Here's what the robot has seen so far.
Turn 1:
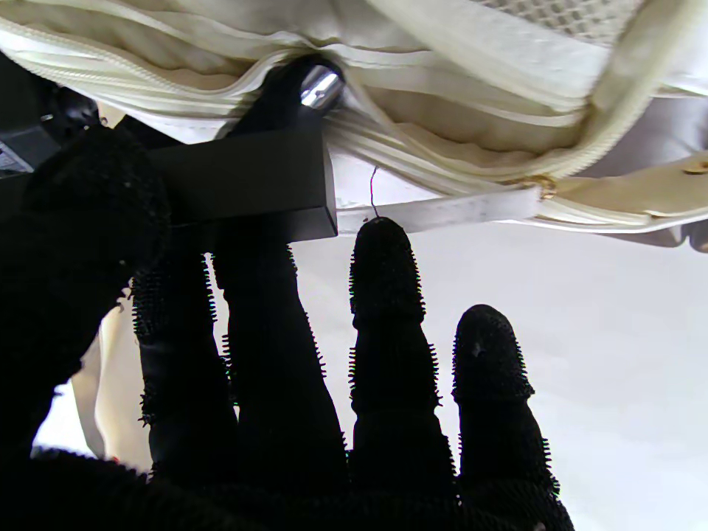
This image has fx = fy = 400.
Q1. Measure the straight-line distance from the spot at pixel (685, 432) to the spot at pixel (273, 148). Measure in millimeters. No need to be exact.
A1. 488

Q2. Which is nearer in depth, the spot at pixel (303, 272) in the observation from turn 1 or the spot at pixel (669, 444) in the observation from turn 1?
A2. spot at pixel (669, 444) in the observation from turn 1

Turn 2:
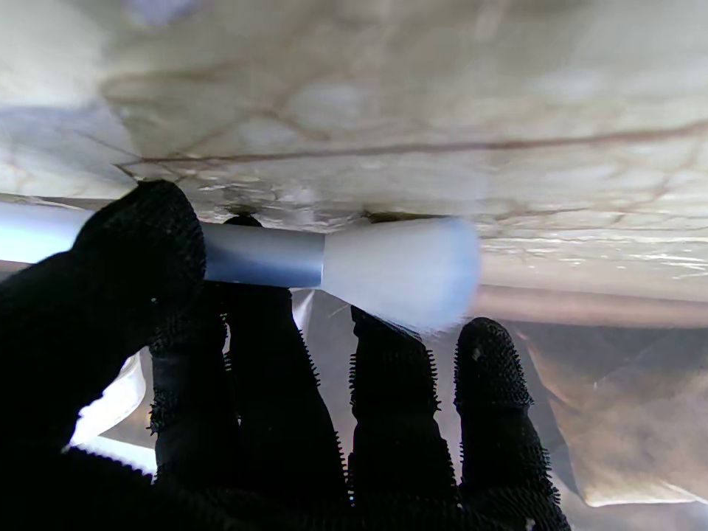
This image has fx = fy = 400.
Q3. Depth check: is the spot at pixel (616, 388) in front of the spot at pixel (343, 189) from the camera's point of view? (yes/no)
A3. No.

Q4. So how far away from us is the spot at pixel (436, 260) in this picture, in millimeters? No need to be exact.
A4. 97

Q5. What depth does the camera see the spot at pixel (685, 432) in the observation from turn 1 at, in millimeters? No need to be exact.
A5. 402

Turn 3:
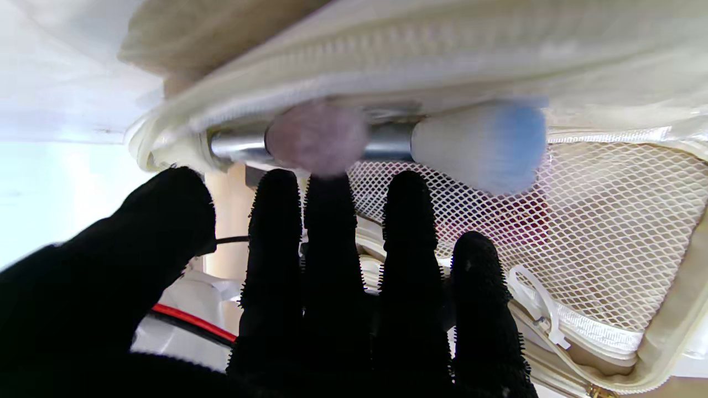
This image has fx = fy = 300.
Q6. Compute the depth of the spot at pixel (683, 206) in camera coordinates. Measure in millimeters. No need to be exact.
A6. 128

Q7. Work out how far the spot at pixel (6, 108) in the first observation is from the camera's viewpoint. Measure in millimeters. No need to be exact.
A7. 125

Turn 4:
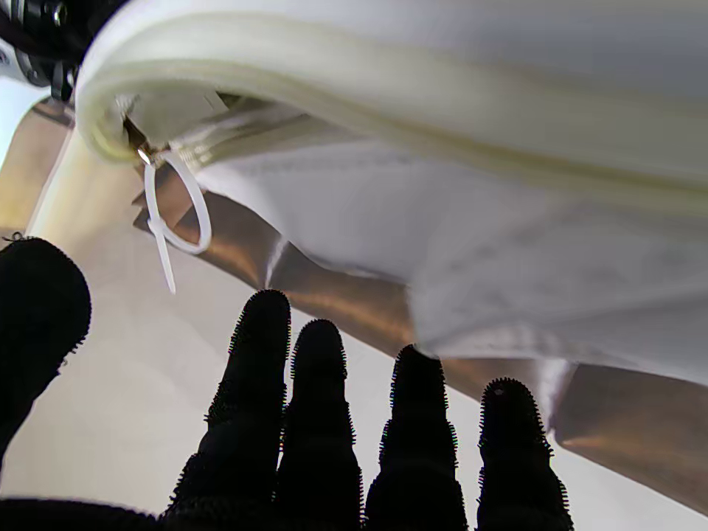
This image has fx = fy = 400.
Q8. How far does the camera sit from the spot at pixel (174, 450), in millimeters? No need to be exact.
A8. 547

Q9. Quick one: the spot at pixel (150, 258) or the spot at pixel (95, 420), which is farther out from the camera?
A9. spot at pixel (150, 258)

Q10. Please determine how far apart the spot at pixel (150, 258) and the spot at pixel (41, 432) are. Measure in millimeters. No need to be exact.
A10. 357

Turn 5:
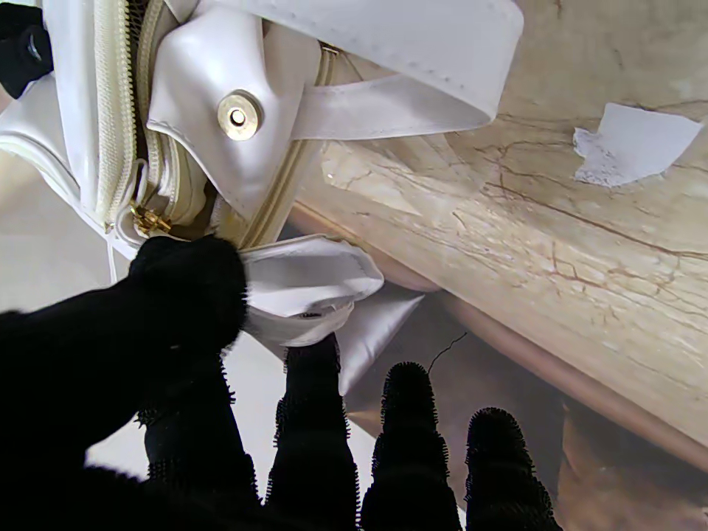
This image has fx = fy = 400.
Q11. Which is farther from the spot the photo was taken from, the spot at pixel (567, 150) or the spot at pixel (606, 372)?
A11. spot at pixel (606, 372)

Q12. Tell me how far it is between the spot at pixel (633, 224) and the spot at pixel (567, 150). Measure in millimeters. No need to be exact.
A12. 48

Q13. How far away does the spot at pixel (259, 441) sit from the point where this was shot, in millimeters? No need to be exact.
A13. 545

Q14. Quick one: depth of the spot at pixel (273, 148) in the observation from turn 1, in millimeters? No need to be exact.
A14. 105

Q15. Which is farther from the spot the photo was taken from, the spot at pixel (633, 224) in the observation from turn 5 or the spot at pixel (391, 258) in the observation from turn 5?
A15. spot at pixel (391, 258) in the observation from turn 5

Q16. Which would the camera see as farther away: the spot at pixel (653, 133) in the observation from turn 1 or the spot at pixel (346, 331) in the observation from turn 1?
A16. spot at pixel (346, 331) in the observation from turn 1

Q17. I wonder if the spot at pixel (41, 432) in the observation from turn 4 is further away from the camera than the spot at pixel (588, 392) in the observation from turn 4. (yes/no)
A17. Yes.

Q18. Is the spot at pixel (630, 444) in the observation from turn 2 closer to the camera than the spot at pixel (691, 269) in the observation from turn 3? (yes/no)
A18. No.

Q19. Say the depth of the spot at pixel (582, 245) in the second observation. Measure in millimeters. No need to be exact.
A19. 123

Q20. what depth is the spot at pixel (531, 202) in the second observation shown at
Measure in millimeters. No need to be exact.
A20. 80

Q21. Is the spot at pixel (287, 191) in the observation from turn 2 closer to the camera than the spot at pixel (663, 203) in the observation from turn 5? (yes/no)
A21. Yes.

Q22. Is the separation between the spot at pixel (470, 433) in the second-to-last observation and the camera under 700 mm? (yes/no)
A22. Yes.

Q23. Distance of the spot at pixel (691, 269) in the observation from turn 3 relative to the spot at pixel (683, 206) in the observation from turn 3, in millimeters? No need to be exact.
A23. 27

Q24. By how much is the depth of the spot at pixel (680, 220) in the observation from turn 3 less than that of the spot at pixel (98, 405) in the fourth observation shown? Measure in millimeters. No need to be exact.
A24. 498

